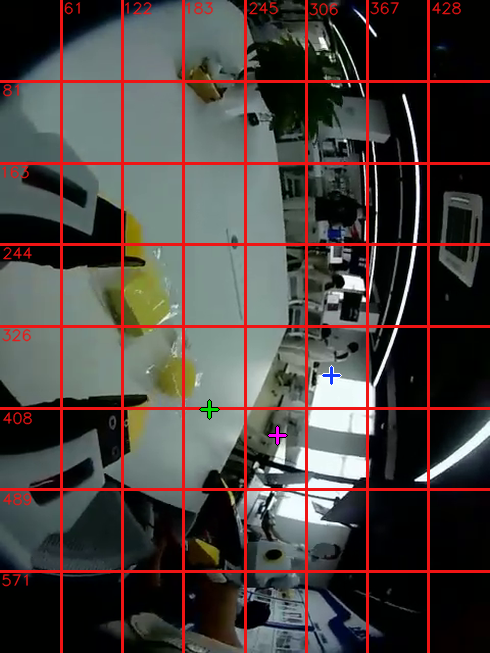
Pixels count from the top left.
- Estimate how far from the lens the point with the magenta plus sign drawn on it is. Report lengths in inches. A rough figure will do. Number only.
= 85
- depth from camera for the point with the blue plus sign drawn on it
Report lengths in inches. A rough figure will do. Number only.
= 222
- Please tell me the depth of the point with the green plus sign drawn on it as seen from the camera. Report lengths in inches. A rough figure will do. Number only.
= 23
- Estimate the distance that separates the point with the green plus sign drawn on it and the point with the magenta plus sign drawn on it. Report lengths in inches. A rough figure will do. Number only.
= 75
